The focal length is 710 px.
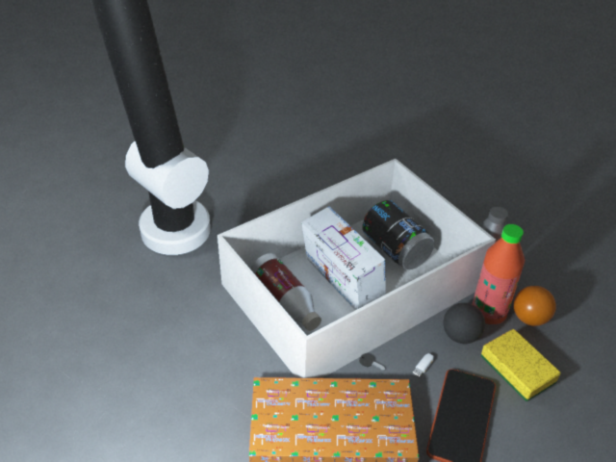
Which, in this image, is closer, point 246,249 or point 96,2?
point 96,2

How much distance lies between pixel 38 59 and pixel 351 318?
47.12 inches

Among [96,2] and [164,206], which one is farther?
[164,206]

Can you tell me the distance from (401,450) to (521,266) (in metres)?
0.347

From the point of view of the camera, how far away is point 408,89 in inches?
68.34

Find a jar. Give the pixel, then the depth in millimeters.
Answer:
(397, 235), 1256 millimeters

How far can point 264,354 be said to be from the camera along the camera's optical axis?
115.4cm

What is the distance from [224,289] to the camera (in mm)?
1254

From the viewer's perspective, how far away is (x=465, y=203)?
1.435 meters

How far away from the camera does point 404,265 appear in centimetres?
126.1

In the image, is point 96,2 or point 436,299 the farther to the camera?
point 436,299

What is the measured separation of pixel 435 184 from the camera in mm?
1477

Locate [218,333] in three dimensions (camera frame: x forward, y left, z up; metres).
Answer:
(1.183, 0.148, -0.170)

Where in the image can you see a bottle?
(500, 275)

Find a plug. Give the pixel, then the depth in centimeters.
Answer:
(423,365), 113.4 centimeters

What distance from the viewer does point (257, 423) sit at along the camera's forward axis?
1.026 m

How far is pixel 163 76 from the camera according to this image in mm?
1098

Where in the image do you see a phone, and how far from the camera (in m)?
(461,418), 1.068 m

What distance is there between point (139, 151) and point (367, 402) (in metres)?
0.555

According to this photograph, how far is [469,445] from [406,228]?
38.9 centimetres

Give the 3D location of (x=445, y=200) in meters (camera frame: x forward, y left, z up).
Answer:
(1.256, -0.240, 0.053)
